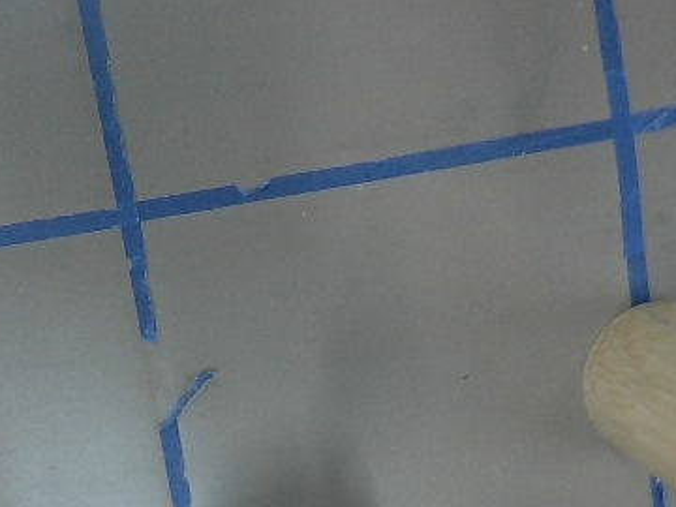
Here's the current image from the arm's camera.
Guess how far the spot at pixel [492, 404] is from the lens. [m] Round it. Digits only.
0.44
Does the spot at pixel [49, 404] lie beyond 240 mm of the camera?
yep
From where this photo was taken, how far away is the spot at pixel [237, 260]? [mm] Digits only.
430
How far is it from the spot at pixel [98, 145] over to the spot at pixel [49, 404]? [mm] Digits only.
130
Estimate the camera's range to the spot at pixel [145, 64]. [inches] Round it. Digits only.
17
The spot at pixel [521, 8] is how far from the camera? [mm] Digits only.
428
